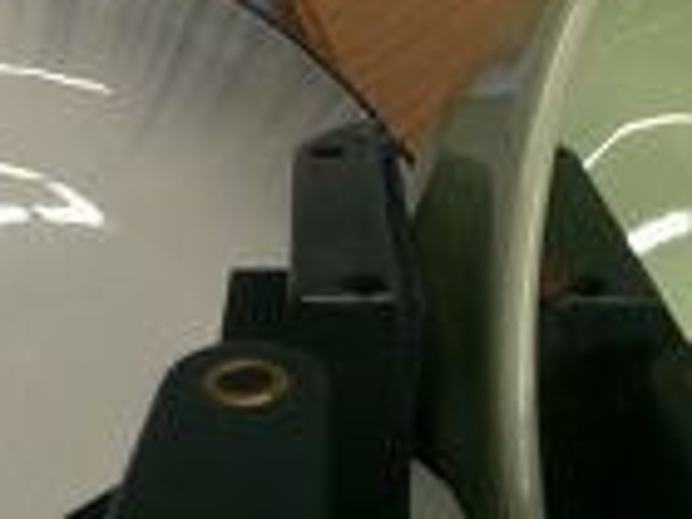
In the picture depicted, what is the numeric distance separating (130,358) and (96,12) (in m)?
0.060

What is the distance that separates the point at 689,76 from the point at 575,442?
94 mm

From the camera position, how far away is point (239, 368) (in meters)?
0.075

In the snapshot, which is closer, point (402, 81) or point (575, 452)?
point (575, 452)

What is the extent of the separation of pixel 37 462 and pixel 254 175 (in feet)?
0.198

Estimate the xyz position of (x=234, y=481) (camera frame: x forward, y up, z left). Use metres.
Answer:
(0.065, -0.013, 0.007)

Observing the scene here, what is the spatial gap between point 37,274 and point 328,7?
0.079m

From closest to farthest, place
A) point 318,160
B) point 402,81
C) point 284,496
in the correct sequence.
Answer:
point 284,496 → point 318,160 → point 402,81

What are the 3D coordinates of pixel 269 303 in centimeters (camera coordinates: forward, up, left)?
(8.9, -0.4, 0.6)

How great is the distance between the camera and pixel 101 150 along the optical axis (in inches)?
7.45

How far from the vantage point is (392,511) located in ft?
0.262

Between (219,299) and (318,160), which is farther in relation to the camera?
(219,299)

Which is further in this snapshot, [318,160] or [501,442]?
[318,160]

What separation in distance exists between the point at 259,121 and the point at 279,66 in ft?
0.035

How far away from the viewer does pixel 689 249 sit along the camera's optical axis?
16.0cm

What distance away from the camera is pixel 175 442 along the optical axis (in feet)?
0.224

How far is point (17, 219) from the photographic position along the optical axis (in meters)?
0.184

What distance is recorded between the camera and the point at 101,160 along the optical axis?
7.45 inches

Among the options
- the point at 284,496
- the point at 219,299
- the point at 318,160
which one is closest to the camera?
the point at 284,496

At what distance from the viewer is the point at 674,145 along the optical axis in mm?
159

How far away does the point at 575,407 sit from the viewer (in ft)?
0.257

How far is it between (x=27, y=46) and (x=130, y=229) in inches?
1.46

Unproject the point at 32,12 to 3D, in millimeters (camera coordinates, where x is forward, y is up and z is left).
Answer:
(183, 43, 55)
